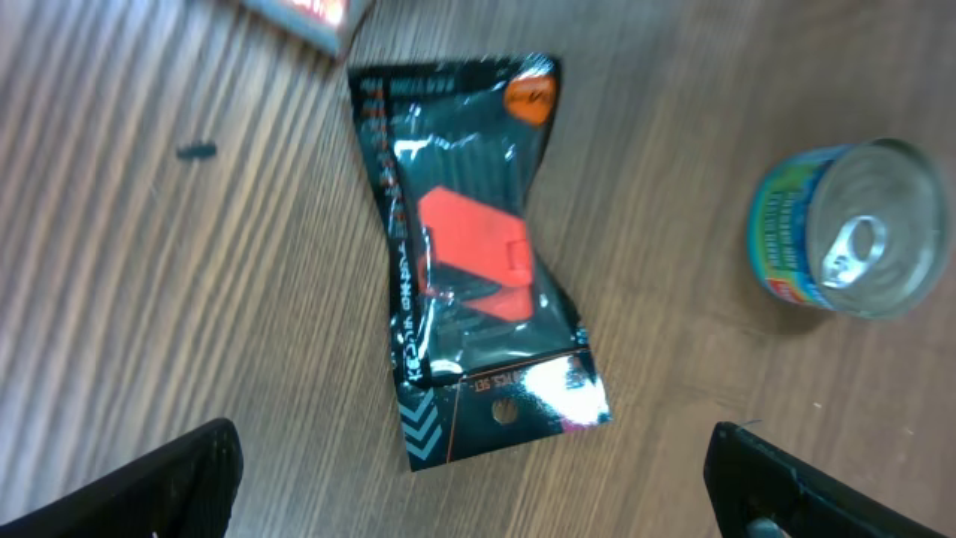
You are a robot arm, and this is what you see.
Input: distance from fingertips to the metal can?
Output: approx. 19 cm
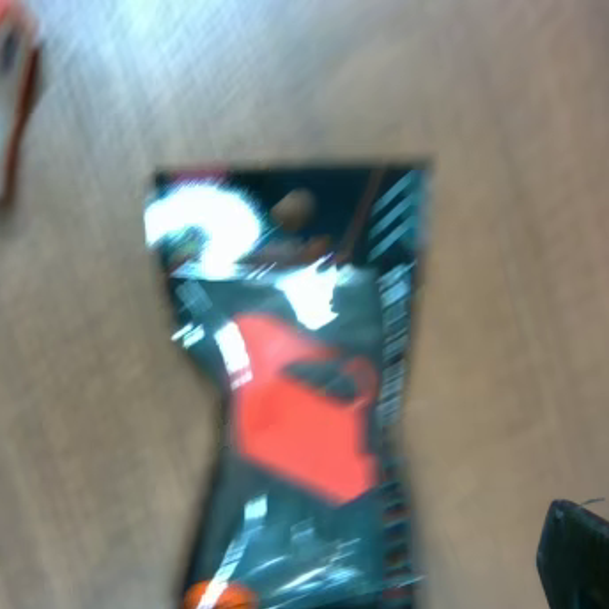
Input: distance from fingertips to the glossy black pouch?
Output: approx. 9 cm
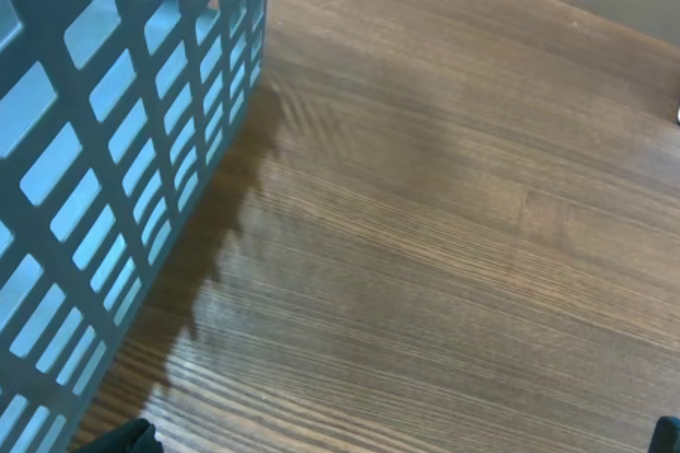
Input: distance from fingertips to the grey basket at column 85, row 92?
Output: approx. 14 cm
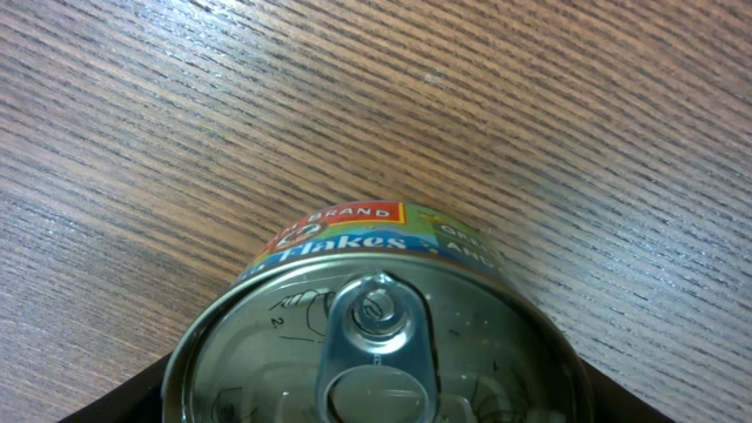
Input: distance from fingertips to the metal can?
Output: approx. 4 cm
